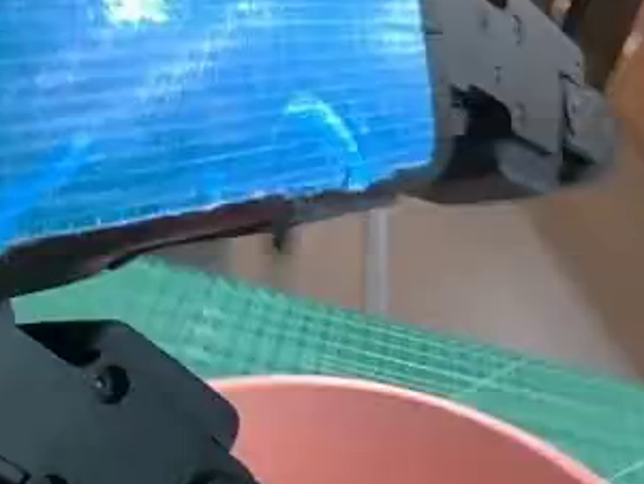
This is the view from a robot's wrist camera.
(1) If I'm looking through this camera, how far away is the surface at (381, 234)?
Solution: approx. 1232 mm
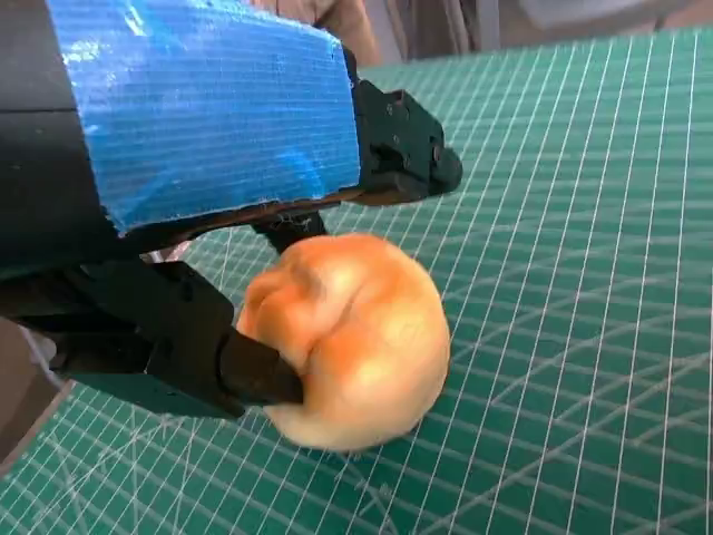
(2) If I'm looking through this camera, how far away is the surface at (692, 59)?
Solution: approx. 211 mm
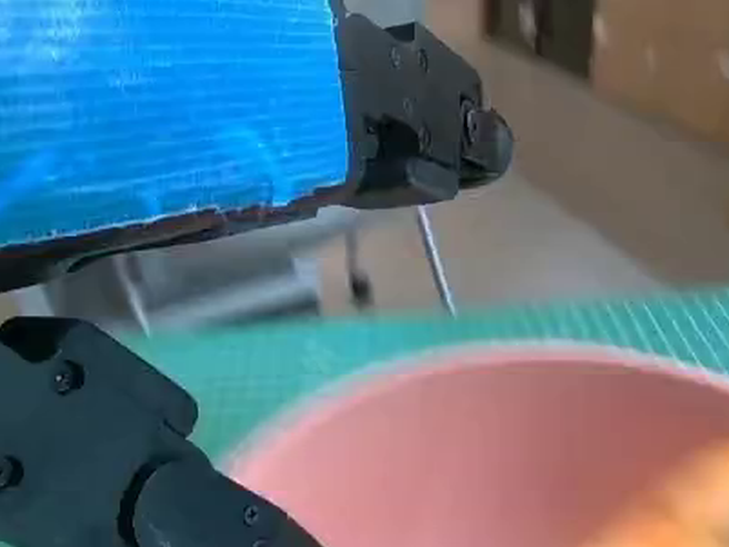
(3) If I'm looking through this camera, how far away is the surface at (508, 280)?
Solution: approx. 1673 mm
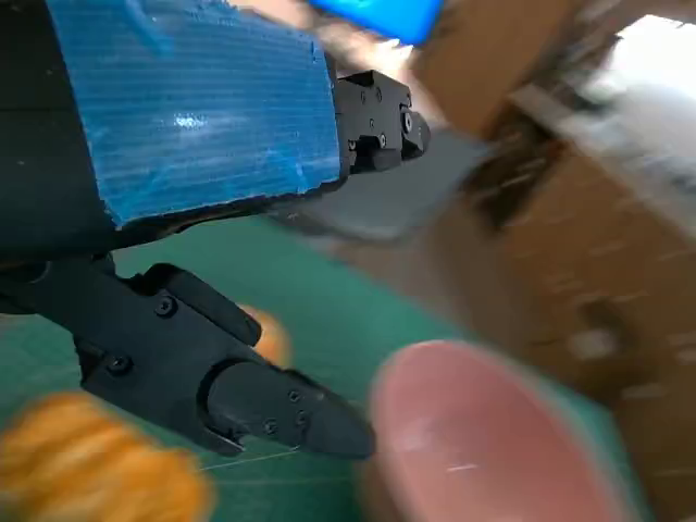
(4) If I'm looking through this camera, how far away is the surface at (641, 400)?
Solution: approx. 1665 mm
